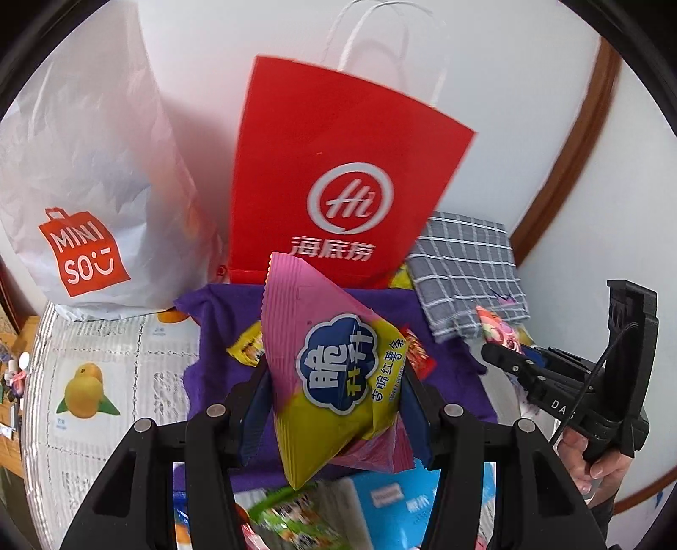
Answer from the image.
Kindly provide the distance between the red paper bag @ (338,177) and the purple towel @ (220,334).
195 mm.
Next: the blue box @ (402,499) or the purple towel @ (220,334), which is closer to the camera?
The blue box.
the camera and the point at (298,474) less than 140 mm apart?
Yes.
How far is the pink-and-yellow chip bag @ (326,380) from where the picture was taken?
95 mm.
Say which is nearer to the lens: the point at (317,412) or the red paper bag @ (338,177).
The point at (317,412).
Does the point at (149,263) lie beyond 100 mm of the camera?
Yes.
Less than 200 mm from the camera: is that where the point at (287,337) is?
Yes.
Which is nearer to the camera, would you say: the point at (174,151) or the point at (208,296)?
The point at (174,151).
